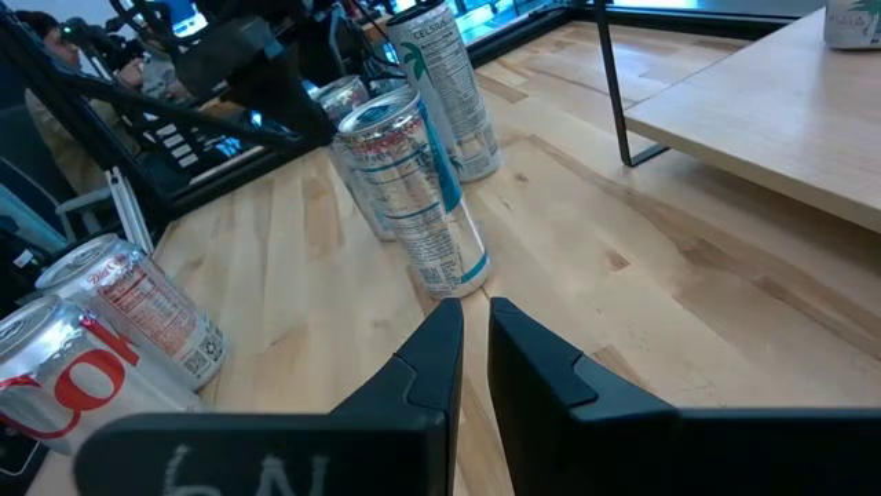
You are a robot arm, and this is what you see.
For the jaws to point directly at the can seen at (x=80, y=379), the camera frame direction is down.
The off-center distance of the can seen at (x=80, y=379) from the gripper centerline is 7.2 inches left.
Projected onto the approach axis, the distance from the fingertips to the can seen at (x=80, y=379) comes to 3.2 inches.
